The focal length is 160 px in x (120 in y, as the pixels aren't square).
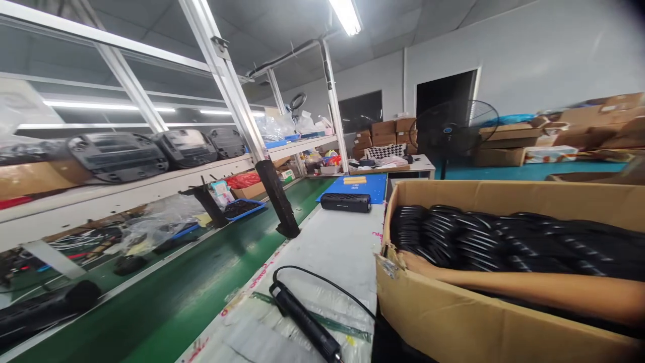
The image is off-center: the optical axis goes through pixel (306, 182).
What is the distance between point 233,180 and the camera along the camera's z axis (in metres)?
1.302

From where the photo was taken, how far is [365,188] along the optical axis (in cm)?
100.0

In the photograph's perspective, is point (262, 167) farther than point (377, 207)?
No

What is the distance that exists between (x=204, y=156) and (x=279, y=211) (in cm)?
34.4

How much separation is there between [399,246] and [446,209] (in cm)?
35.0

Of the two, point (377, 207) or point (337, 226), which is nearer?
point (337, 226)

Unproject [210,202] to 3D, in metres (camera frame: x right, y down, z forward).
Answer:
(-0.487, 0.135, 0.808)

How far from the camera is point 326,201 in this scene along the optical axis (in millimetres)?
778

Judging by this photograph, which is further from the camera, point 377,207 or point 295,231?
point 377,207

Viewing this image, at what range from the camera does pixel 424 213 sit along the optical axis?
0.643 m

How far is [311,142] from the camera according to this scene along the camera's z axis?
0.852 meters

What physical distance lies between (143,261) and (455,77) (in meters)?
4.409

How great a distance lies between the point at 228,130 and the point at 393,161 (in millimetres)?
1299

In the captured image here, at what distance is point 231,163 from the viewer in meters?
0.446

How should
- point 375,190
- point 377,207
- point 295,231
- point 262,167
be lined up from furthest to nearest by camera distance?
point 375,190
point 377,207
point 295,231
point 262,167

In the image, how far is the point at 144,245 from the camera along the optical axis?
0.816 metres

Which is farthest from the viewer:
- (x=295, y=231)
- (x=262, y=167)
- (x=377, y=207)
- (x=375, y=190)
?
(x=375, y=190)

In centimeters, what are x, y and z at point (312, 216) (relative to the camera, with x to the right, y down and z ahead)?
(3.3, 22.0, 78.1)

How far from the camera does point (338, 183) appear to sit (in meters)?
1.173

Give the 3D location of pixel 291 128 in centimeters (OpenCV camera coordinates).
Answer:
(-9.0, -44.0, 97.1)

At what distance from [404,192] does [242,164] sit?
67.0 cm

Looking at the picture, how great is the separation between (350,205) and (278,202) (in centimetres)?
34.8

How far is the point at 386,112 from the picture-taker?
3.044m
